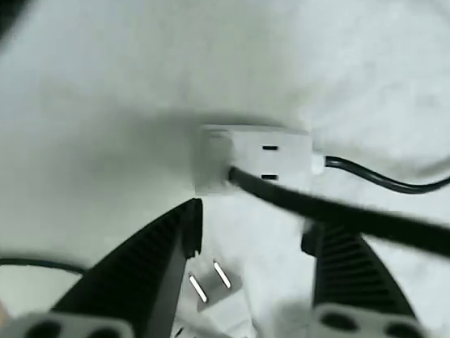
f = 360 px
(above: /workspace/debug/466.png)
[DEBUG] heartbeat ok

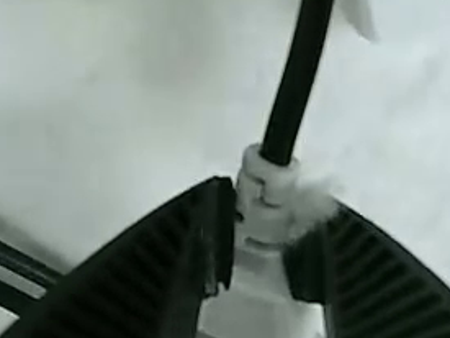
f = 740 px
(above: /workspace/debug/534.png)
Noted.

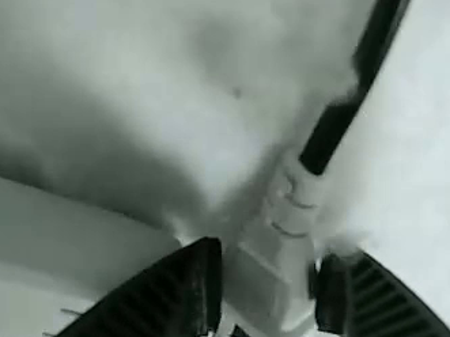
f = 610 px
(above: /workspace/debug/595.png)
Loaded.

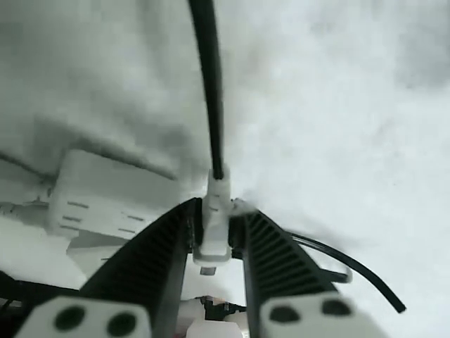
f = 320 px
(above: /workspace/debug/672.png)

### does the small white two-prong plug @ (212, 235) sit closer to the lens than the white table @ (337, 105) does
no

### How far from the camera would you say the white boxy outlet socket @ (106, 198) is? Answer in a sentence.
The distance between the lens and the white boxy outlet socket @ (106, 198) is 11.3 cm.

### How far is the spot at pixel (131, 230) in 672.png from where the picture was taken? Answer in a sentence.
The range from the camera to the spot at pixel (131, 230) in 672.png is 12.8 cm.

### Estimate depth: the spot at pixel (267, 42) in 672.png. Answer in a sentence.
From where the picture was taken, the spot at pixel (267, 42) in 672.png is about 8.5 cm away.

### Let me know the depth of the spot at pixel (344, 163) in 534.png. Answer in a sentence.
Along the camera's viewing axis, the spot at pixel (344, 163) in 534.png is 17.5 cm out.

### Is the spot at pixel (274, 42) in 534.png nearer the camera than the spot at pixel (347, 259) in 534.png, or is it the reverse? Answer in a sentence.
Looking at the spot at pixel (274, 42) in 534.png and the spot at pixel (347, 259) in 534.png, what sits nearer the lens is the spot at pixel (347, 259) in 534.png.

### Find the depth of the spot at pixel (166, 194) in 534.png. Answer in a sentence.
Looking through the camera, the spot at pixel (166, 194) in 534.png is about 17.9 cm away.

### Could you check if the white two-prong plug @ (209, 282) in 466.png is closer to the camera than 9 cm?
no

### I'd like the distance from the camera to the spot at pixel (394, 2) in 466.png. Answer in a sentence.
The spot at pixel (394, 2) in 466.png has a depth from the camera of 15.4 cm.

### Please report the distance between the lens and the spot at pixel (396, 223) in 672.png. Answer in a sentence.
The depth of the spot at pixel (396, 223) in 672.png is 15.5 cm.

